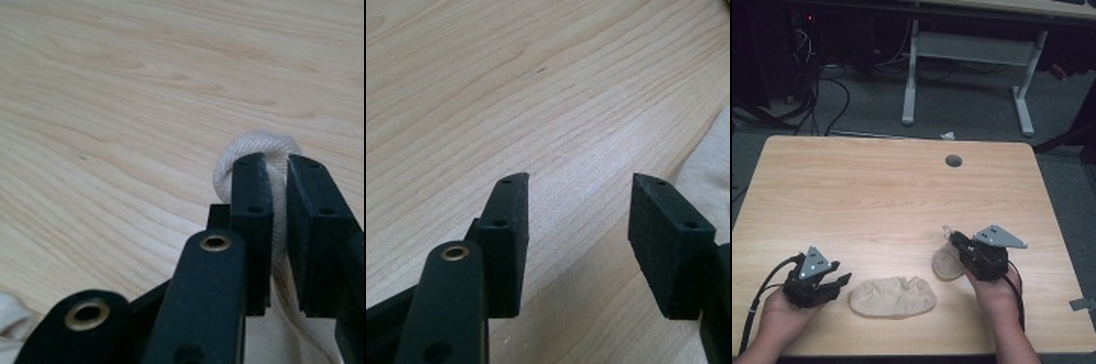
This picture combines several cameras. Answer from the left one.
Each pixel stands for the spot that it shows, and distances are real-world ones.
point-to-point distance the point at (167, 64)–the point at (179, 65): 13 millimeters
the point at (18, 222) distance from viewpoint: 241 millimeters
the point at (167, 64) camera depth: 345 millimeters
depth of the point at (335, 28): 350 millimeters
